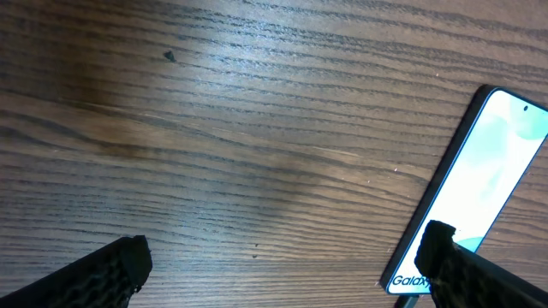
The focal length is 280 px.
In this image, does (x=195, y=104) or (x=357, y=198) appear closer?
(x=195, y=104)

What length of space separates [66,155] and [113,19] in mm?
56

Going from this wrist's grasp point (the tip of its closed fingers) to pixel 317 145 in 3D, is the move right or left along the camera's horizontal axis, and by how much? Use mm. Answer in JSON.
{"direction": "right", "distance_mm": 23}

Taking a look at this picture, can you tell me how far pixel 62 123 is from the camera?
10.5cm

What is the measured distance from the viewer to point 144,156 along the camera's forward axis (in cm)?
12.0

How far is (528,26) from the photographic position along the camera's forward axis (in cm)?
16.2

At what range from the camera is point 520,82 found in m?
0.177

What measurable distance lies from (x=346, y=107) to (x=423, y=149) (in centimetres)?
6.5

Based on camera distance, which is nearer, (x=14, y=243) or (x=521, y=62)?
(x=14, y=243)

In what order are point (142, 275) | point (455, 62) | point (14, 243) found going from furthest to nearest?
1. point (455, 62)
2. point (14, 243)
3. point (142, 275)

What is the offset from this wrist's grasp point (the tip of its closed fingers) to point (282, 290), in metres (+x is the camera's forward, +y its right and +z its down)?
(0.082, 0.006, 0.053)

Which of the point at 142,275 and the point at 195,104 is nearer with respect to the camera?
the point at 142,275

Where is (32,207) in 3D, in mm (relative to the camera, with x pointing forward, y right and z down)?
(113, -99, 22)

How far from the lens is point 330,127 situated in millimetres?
144

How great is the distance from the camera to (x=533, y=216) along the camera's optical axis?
0.245m

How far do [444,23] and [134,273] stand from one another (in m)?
0.179

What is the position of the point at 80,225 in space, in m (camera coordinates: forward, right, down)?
(0.122, -0.086, 0.031)

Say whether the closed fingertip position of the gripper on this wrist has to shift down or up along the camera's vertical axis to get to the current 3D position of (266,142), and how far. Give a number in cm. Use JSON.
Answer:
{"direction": "up", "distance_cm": 4.0}

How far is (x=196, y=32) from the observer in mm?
108

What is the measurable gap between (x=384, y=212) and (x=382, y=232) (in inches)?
0.63

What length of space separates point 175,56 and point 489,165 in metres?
0.202

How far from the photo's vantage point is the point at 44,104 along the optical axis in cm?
10.1

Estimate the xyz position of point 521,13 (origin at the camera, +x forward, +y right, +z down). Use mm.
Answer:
(157, 140, -80)

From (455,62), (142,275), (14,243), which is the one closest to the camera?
(142,275)

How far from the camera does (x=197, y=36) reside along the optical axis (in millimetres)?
109

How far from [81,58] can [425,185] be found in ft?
0.646

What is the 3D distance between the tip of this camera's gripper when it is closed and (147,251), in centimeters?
4.4
